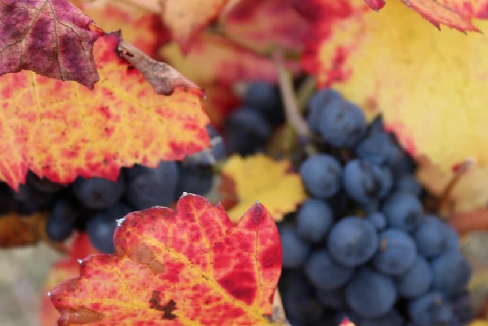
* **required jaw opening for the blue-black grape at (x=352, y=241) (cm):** 1.4
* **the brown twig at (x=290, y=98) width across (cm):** 0.4
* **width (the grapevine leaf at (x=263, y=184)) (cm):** 2.6
